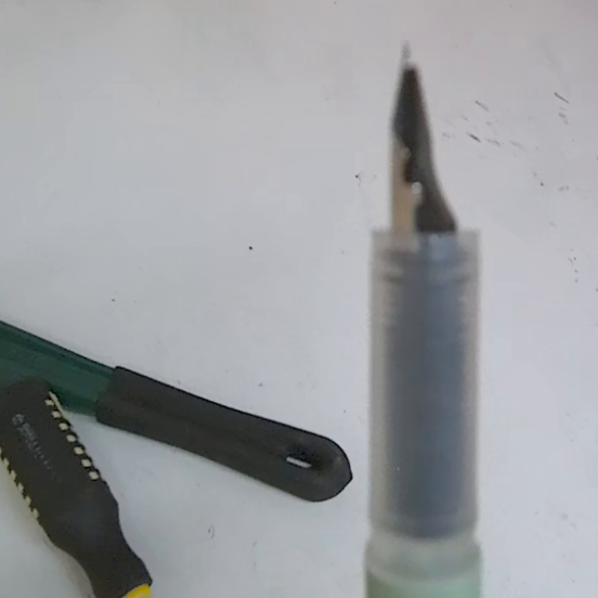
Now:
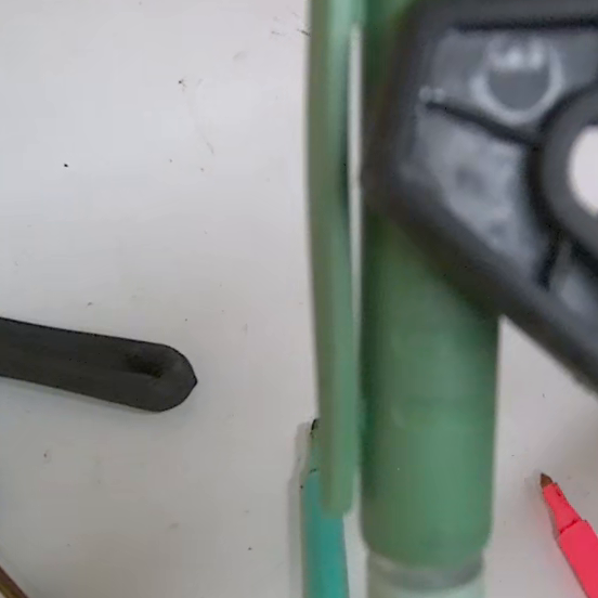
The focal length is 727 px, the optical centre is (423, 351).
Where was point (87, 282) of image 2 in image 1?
[259, 363]
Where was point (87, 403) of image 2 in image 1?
[250, 484]
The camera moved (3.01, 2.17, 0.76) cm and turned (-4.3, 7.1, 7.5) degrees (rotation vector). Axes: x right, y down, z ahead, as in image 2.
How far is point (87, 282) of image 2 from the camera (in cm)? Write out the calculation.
In image 1: (259, 363)
Lens distortion: small
Without the rotation = (259, 363) rotated by (4.3, -7.1, -7.5) degrees = (161, 336)
Disparity in x = 161 - 87 = 74 px
Pixels from centre = 161 - 423 = -262 px
Depth = (focal length * move right - pixels from centre * move ahead) / disparity = (727 * 3.01 - (-262) * 0.76) / 74 = (2188.27 - (-199.12)) / 74 = 2387.39 / 74 = 32.3 cm
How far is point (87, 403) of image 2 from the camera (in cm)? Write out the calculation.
In image 1: (250, 484)
Lens distortion: small, but non-square pixels can throw off triangulation
Depth by eye ~ 28.7 cm
